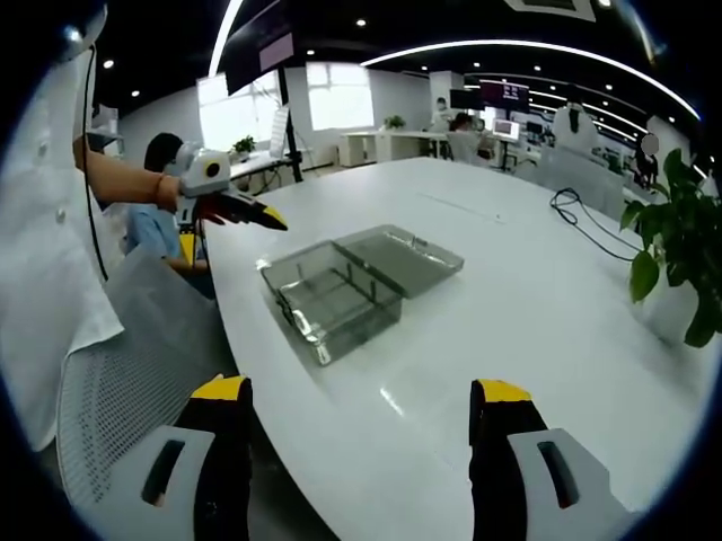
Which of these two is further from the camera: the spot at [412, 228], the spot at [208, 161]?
spot at [412, 228]
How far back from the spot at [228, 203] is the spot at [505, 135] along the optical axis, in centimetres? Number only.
169.1
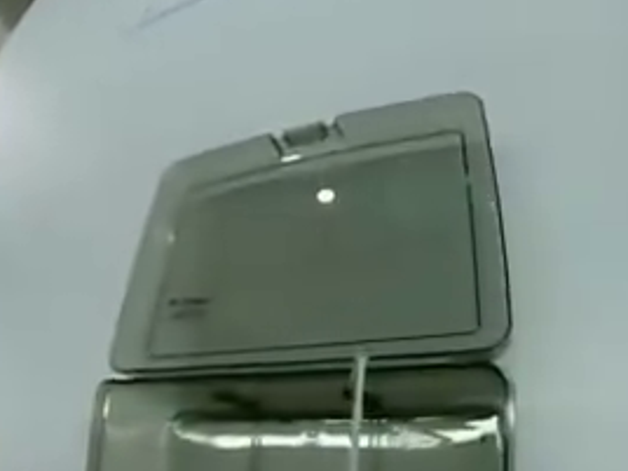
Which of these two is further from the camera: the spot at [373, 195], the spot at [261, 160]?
spot at [261, 160]
